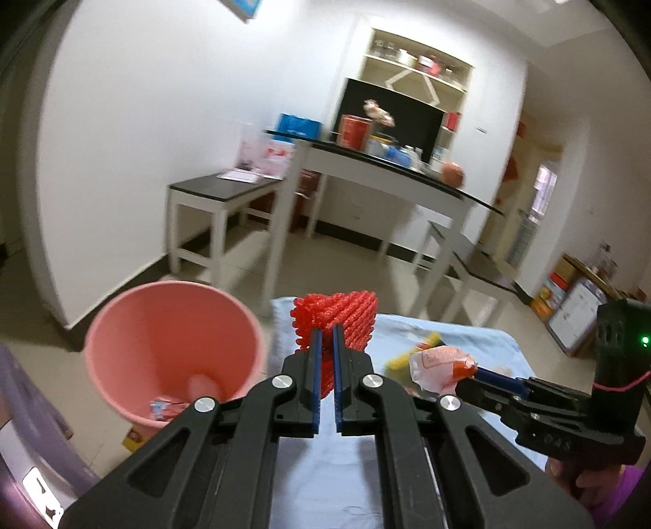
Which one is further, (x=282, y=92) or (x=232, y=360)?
(x=282, y=92)

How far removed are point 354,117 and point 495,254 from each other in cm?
284.7

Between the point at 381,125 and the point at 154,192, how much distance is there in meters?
1.286

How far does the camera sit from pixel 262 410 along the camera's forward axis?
64 mm

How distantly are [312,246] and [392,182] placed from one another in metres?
1.128

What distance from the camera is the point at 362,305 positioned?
0.168m

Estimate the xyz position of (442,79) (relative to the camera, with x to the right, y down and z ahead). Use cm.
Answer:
(96.5, -157.5, 147.3)

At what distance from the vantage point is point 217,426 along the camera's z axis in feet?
0.198

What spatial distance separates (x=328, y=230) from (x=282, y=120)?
0.976 m

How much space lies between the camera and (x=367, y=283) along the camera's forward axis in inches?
63.16

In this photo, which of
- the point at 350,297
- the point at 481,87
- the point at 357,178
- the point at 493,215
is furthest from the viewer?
the point at 493,215

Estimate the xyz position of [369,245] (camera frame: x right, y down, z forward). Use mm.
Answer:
(359, -195, 2086)

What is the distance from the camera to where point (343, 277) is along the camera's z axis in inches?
62.02

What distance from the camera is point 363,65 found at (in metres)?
1.479

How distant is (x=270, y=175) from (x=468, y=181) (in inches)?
61.24

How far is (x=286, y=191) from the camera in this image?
2.668 ft

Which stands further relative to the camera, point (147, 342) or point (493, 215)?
point (493, 215)

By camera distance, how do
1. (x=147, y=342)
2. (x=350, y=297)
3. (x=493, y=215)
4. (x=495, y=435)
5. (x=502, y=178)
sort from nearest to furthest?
(x=495, y=435)
(x=350, y=297)
(x=147, y=342)
(x=502, y=178)
(x=493, y=215)

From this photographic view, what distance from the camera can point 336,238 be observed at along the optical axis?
2088 mm

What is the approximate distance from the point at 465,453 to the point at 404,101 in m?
1.796

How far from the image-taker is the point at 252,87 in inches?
47.41

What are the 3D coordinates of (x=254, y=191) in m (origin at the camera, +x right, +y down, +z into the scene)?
(-0.364, -0.389, 1.191)

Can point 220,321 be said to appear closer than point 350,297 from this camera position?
No
